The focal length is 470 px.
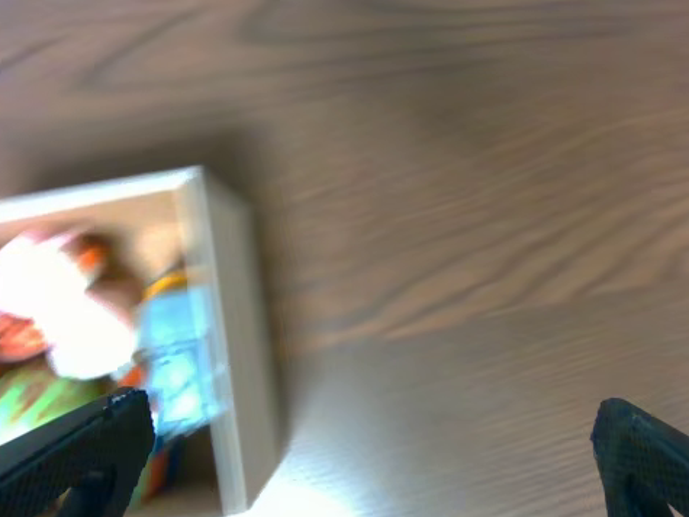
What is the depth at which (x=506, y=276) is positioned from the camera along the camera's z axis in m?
0.340

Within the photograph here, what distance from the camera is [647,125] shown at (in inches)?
13.53

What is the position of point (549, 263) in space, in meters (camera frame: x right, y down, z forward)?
(0.151, 0.004, 0.338)

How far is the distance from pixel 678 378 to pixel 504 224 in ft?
0.537

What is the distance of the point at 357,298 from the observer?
1.143 ft

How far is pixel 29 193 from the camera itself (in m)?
0.383

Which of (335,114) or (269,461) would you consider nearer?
(269,461)

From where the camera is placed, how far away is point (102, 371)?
30.9cm

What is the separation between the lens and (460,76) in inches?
14.24

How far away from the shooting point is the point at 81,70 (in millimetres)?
392

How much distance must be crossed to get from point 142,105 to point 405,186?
220 mm

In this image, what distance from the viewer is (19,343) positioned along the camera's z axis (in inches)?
12.67

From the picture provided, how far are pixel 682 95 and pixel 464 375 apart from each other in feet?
0.888

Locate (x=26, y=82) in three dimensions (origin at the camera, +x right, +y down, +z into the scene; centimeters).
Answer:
(-25.9, -14.4, 39.5)

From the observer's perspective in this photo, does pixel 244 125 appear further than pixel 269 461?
Yes

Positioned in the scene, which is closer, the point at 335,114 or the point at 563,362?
the point at 563,362

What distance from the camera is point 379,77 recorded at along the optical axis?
36.7cm

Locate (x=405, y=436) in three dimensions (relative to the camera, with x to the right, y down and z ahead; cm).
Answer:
(4.4, 12.7, 33.3)

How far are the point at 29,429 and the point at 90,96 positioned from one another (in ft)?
0.830

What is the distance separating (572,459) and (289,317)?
0.737 feet

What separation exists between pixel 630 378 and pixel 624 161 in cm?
15.9
